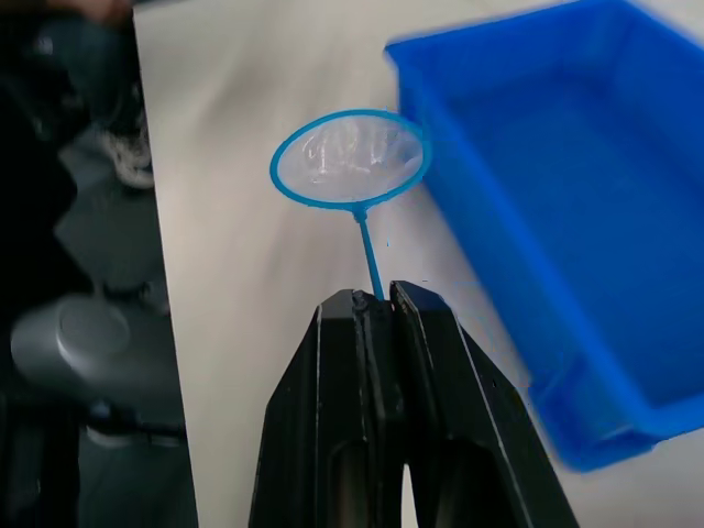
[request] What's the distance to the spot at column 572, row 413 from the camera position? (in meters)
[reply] Measured from the camera, the spot at column 572, row 413 is 0.203 meters away.
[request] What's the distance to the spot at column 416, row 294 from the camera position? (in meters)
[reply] Measured from the camera, the spot at column 416, row 294 is 0.079 meters away.
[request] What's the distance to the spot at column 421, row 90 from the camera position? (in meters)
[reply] Measured from the camera, the spot at column 421, row 90 is 0.267 meters away.
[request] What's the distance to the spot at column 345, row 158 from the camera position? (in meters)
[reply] Measured from the camera, the spot at column 345, row 158 is 0.202 meters away.
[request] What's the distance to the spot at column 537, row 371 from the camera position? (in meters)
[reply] Measured from the camera, the spot at column 537, row 371 is 0.226 meters away.
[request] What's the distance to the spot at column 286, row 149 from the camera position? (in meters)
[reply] Measured from the camera, the spot at column 286, row 149 is 0.211 meters away.
